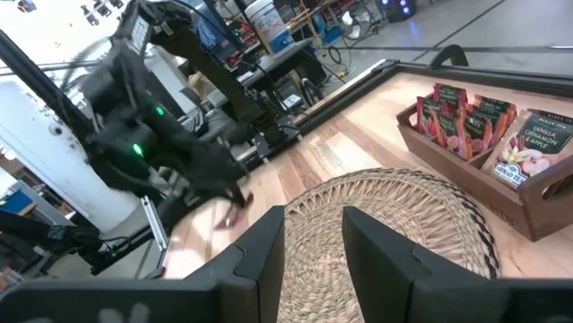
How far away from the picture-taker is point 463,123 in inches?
13.94

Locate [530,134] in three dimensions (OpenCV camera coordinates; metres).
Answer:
(0.224, -0.025, 0.275)

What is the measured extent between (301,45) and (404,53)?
2.57m

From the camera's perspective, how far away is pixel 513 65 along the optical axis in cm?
198.0

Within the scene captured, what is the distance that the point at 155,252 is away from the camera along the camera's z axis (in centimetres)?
71.7

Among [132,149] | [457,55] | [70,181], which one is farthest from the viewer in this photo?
[70,181]

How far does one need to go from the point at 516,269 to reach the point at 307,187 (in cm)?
34.6

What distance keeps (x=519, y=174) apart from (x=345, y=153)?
1.086 feet

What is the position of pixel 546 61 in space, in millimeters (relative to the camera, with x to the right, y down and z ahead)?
(1576, -606, 1814)

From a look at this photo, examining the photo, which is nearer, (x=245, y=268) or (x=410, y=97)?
(x=245, y=268)

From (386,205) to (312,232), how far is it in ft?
0.37

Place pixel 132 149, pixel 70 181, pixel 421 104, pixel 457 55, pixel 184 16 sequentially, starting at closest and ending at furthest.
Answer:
pixel 132 149 < pixel 421 104 < pixel 184 16 < pixel 457 55 < pixel 70 181

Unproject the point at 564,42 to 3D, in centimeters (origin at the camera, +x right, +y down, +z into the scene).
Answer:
(171.9, -73.4, 185.9)

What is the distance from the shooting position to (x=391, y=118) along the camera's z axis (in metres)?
0.59

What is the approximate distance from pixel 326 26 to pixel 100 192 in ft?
13.19

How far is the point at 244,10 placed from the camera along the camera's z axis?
1097 mm

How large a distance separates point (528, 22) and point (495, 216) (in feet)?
9.28

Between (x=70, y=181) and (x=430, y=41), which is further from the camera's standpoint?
(x=70, y=181)

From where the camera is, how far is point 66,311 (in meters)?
0.04

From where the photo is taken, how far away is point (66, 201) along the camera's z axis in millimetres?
3707

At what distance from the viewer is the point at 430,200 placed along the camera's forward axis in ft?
1.22

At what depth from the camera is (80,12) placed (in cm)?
363.5
